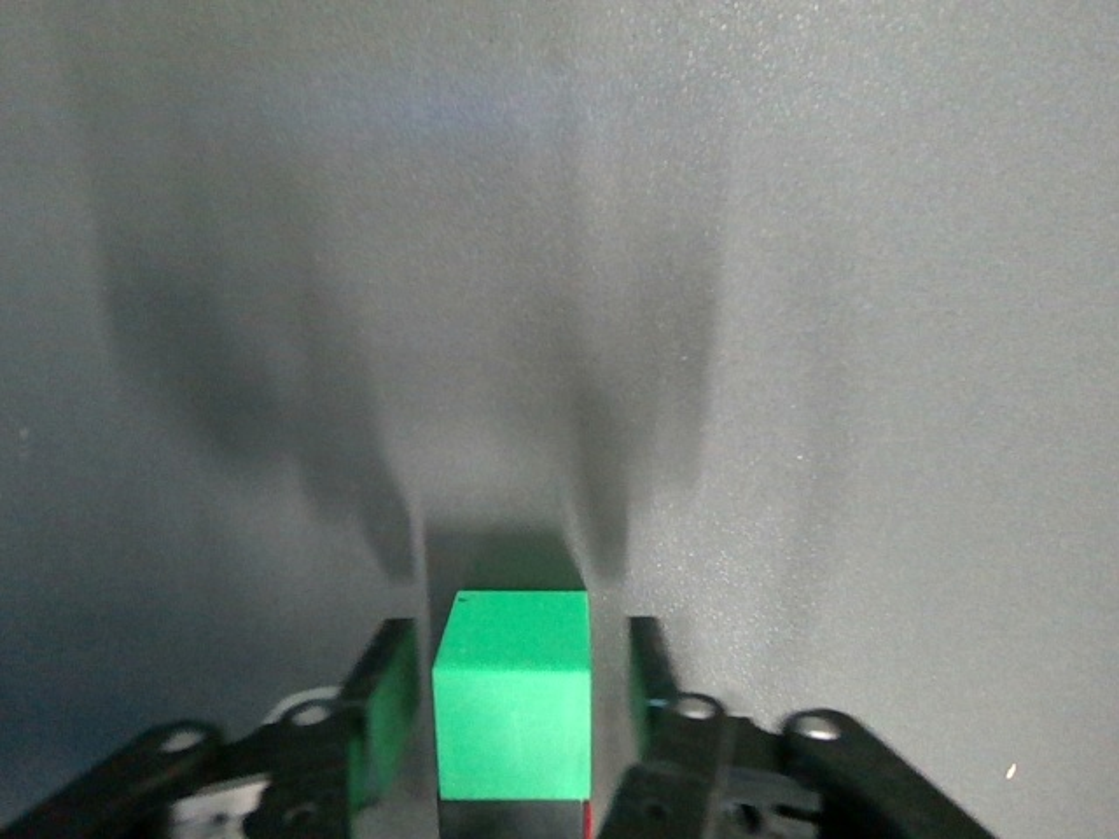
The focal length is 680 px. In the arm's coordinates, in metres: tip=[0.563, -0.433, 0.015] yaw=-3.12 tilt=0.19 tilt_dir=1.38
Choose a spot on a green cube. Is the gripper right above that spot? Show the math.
Green cube: at (511, 715)
Spot straight below the gripper: (522, 683)
Gap right in the image ≈ 0.001 m
Gap up in the image ≈ 0.012 m (measured in the arm's xy plane; from this camera angle, the point appears below the landing spot)
Image right, in the arm's axes = (cos(yaw), sin(yaw)) = (cos(-3.12), sin(-3.12)) = (-1.000, -0.022)
Image up, in the arm's axes = (-sin(yaw), cos(yaw)) = (0.022, -1.000)
Move = gap right × image right + gap up × image up = 0.001 × (-1.000, -0.022) + 0.012 × (0.022, -1.000) = (-0.001, -0.012) m
New position = tip + move = (0.563, -0.433) + (-0.001, -0.012) = (0.562, -0.445) m
Distance to move = √((-0.001)² + (-0.012)²) = 0.012 m
Lined up (within 0.02 m)? 0.012 < 0.02, so yes
